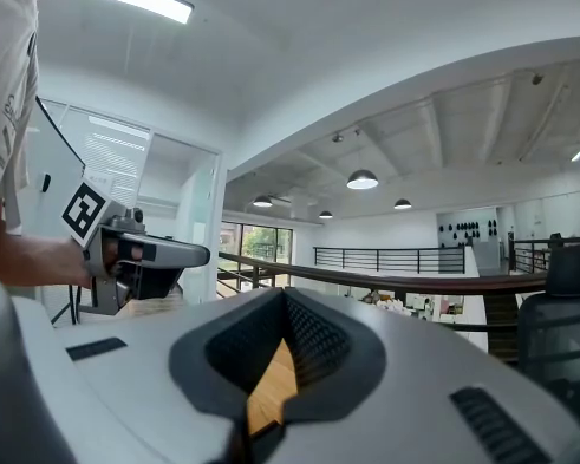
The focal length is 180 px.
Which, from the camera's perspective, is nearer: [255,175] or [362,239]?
[255,175]

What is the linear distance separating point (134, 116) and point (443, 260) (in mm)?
8239

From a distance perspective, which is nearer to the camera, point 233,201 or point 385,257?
point 233,201

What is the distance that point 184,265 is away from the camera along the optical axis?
0.634 feet

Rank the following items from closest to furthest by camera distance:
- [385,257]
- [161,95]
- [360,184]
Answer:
[161,95] < [360,184] < [385,257]

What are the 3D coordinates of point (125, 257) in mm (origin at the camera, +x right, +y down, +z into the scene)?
(-189, 38, 165)

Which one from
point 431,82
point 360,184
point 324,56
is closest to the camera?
point 431,82

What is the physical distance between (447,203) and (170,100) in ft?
24.564

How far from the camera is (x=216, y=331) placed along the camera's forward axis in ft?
0.219

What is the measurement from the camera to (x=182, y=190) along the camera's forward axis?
7.054 feet

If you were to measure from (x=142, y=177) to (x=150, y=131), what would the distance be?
573mm

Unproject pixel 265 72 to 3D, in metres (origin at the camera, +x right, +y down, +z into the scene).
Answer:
(-0.358, -2.256, 1.914)

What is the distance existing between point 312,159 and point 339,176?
1.538 meters

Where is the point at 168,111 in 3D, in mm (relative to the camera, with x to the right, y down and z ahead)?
(-1606, -1507, 1704)

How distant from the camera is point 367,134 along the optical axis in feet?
11.082

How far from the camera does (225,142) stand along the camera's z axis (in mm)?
2293

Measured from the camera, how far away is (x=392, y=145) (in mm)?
3865

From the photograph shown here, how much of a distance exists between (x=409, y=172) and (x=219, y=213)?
6000 mm

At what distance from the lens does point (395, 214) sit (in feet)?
19.489

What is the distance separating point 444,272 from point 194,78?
26.805ft

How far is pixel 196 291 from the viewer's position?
2.258 m

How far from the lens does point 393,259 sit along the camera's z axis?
5985mm

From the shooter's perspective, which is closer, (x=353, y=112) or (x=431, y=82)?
(x=431, y=82)
